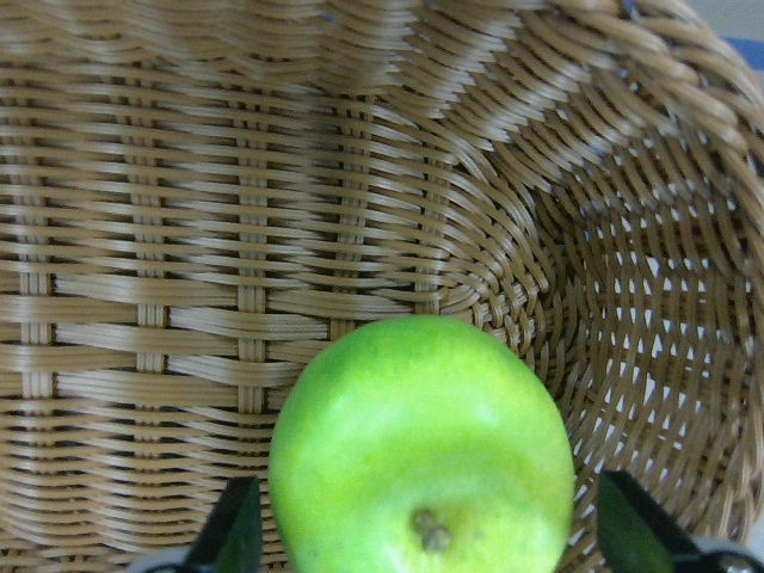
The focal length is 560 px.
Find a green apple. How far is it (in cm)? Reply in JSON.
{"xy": [420, 448], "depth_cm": 13.7}
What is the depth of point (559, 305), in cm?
20.5
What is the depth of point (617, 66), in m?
0.133
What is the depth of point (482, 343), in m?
0.154
